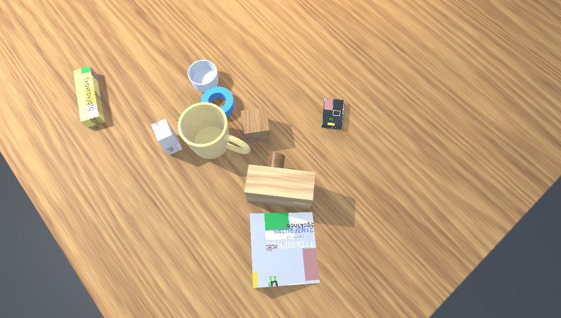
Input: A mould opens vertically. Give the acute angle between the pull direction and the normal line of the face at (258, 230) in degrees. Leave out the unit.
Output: 15
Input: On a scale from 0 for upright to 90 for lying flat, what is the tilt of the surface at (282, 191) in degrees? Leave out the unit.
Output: 90
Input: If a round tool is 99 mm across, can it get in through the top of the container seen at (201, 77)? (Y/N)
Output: N.
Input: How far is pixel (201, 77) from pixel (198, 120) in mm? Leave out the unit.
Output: 107
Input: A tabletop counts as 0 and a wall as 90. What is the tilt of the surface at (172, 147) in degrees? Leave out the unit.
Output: 90
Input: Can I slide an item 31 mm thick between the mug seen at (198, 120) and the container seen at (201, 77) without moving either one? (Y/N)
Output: Y.
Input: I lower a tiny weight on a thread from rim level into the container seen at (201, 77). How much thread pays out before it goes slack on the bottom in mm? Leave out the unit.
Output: 24
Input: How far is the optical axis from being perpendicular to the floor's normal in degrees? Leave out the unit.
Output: 69
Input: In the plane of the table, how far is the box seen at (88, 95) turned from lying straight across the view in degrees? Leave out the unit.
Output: 72
